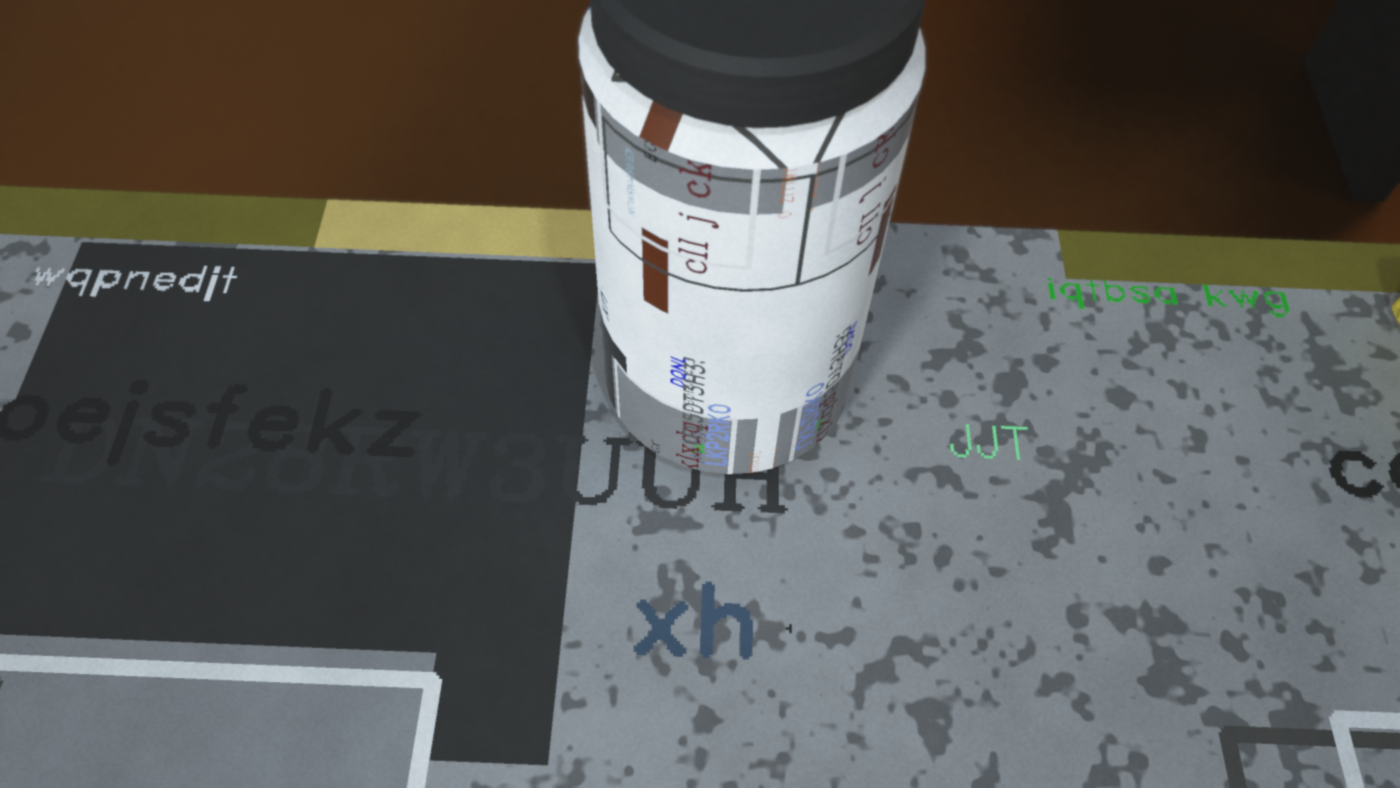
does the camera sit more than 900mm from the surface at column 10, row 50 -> yes
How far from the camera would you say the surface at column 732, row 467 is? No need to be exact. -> 286mm
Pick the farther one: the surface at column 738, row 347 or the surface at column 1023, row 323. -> the surface at column 1023, row 323
